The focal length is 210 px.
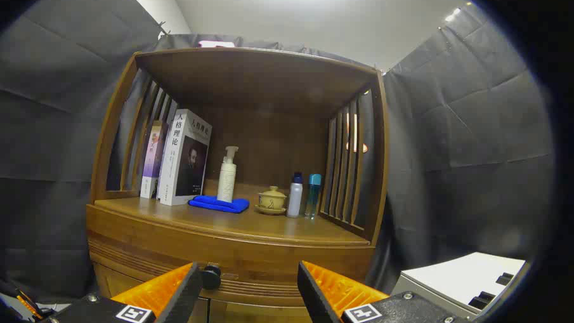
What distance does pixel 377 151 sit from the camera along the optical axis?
36.5 centimetres

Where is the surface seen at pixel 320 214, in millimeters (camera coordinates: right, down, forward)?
(105, 177, 601)

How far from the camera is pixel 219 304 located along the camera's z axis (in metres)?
0.255

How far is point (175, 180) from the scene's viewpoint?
435 mm

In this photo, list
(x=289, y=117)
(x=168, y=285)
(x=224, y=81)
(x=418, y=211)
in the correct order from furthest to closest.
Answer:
(x=418, y=211) > (x=289, y=117) > (x=224, y=81) > (x=168, y=285)

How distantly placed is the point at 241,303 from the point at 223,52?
53.5 cm

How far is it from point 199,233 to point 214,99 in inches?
19.99

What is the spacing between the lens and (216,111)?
2.256 feet

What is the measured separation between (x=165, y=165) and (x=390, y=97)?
4.891 ft

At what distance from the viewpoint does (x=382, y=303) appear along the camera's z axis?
0.212 feet

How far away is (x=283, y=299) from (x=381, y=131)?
37.6cm

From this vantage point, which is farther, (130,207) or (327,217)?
(327,217)

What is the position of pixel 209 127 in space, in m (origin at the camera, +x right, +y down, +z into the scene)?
(-0.235, -0.123, 0.604)

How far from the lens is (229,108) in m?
0.695

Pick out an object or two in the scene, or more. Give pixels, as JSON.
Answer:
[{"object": "countertop", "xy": [218, 219]}]

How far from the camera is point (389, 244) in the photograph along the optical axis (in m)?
1.059

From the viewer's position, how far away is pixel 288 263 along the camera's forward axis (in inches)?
11.28

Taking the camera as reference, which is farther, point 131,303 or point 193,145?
point 193,145
